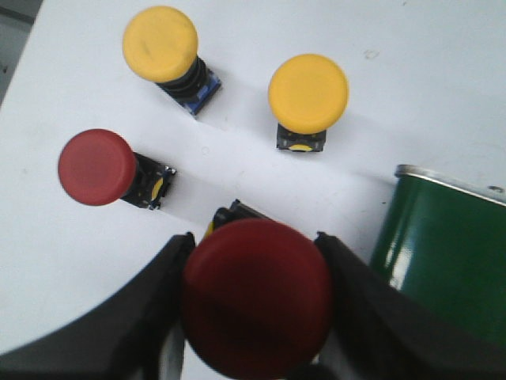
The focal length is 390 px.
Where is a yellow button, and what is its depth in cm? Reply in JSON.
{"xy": [308, 89], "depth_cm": 18.6}
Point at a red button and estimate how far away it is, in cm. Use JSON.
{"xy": [97, 165], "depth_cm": 19.0}
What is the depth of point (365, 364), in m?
0.081
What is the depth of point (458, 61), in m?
0.258
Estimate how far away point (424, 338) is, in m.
0.068
